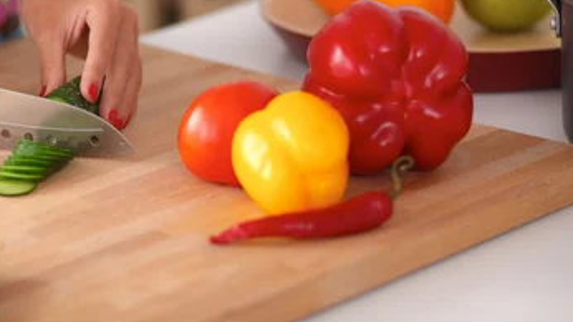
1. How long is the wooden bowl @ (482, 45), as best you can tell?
0.23 meters
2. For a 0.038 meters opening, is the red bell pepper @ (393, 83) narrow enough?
No
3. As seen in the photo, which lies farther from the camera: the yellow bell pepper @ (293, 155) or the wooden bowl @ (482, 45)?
The wooden bowl
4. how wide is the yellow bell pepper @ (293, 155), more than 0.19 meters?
No
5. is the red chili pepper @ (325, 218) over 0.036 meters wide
No
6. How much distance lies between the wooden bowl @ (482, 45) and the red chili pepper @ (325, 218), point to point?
0.37 meters
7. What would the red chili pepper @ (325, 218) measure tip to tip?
0.12 meters
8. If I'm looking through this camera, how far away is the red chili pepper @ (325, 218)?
1.37 meters
